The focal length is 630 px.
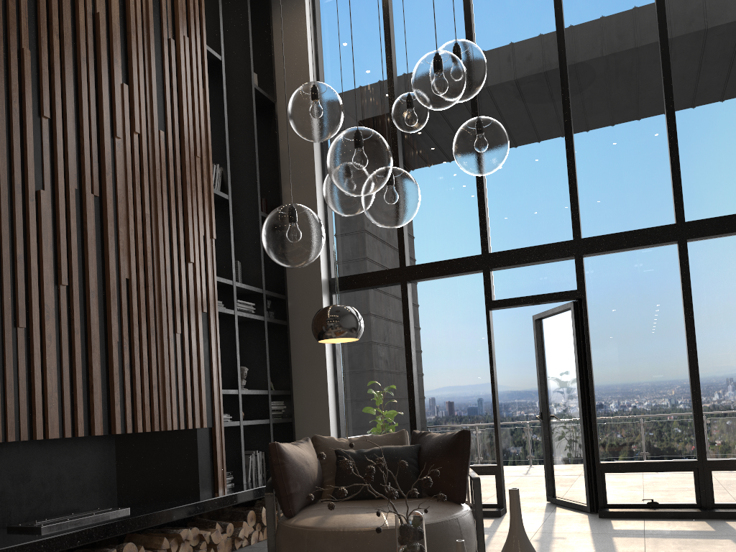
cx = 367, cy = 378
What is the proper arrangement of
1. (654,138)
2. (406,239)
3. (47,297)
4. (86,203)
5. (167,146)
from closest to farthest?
(47,297), (86,203), (167,146), (654,138), (406,239)

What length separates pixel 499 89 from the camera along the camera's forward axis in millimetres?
6214

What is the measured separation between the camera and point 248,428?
6.39 m

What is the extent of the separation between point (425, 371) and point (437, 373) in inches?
5.2

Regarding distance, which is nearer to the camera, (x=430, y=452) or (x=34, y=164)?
(x=34, y=164)

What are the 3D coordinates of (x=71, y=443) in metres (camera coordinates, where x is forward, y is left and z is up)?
(4.45, 2.10, -0.46)

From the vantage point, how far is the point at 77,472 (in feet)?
14.7

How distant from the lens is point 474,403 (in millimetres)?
6235

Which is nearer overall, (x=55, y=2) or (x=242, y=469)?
(x=55, y=2)

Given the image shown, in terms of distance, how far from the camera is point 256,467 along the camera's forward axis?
614 centimetres

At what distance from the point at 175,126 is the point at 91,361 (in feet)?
7.07

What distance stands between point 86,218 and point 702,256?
4.94 m

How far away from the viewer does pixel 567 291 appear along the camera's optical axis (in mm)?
5807

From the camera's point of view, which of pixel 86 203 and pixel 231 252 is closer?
pixel 86 203

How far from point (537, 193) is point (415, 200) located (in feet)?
13.1

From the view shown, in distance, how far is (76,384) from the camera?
3951mm

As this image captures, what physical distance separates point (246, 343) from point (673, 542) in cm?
421

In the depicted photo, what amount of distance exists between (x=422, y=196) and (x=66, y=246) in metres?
3.68

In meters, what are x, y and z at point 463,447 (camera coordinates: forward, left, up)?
(4.29, -0.65, -0.47)

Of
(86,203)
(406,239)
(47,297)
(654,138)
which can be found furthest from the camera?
(406,239)

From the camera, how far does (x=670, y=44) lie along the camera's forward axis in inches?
221

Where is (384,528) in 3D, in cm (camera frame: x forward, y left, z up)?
(369, -10, -88)

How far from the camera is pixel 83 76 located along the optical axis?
419cm
